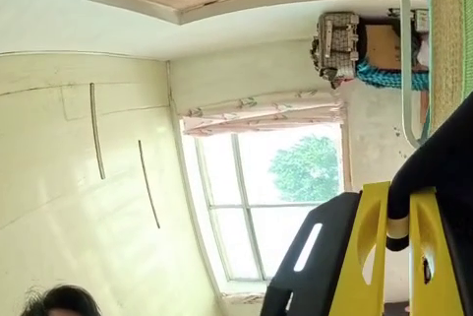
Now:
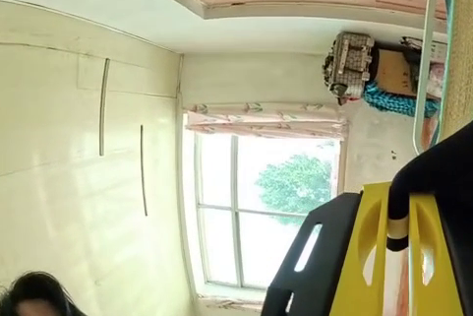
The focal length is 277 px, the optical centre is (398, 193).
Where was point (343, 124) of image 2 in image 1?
[341, 107]
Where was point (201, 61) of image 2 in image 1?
[187, 64]
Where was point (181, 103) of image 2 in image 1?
[175, 110]
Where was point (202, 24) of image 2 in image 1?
[178, 29]
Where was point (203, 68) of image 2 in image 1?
[190, 71]
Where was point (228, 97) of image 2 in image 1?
[221, 97]
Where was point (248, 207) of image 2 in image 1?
[258, 202]
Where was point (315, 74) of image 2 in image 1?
[304, 59]
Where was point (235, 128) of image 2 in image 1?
[233, 126]
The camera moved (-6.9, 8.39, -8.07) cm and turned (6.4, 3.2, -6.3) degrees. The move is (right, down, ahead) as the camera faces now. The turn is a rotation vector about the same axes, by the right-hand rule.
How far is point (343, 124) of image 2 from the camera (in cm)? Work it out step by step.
Same point in image 1: (341, 107)
Lens distortion: small
Corrected for the turn = (341, 107) rotated by (-6.4, -3.2, 6.3) degrees = (335, 133)
Parallax in y = 133 - 124 = 9 px, too small to triangulate
Estimated depth ≈ 274.0 cm
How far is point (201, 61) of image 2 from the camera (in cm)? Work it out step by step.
Same point in image 1: (187, 64)
Lens distortion: too large to triangulate
Estimated depth ≈ 251.0 cm
